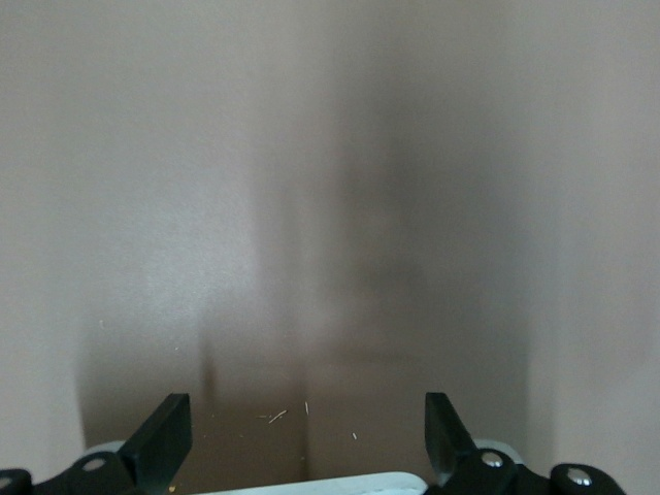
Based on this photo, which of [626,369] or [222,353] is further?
[626,369]

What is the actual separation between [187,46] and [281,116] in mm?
80

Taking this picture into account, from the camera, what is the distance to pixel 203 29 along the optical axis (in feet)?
0.917

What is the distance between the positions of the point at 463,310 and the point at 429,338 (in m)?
0.036

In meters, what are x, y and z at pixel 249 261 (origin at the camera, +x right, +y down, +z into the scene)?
(-0.063, 0.007, 0.301)

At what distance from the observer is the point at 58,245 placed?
284 mm

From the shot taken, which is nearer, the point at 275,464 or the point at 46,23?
the point at 46,23

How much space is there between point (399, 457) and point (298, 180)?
243 millimetres

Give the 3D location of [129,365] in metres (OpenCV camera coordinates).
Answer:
(-0.154, 0.086, 0.299)

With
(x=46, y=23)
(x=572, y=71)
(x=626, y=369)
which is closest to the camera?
(x=46, y=23)

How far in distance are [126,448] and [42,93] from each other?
0.876 feet

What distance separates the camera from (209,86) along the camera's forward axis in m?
0.284

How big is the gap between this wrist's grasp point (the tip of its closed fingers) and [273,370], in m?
0.156

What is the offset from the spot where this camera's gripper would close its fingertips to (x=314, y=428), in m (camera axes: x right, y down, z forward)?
(-0.005, 0.081, 0.158)

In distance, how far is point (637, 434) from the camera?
0.358 meters

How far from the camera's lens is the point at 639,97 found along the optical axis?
323mm

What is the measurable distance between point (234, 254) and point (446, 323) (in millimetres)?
177

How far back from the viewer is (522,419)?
13.52 inches

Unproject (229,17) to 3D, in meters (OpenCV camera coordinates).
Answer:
(-0.073, -0.166, 0.280)

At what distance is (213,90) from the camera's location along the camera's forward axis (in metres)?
0.285

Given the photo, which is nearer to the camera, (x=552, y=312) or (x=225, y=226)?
(x=225, y=226)

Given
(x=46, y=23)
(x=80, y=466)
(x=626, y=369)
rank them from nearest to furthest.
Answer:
(x=80, y=466)
(x=46, y=23)
(x=626, y=369)

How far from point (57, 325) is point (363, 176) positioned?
0.824 ft

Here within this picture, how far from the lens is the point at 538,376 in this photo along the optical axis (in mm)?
341

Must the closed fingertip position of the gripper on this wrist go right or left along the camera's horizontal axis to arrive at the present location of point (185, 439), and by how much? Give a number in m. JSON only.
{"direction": "left", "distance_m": 0.045}

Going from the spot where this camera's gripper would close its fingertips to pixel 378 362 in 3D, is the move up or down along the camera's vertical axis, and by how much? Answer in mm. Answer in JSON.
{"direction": "down", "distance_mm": 27}

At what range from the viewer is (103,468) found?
0.337 ft
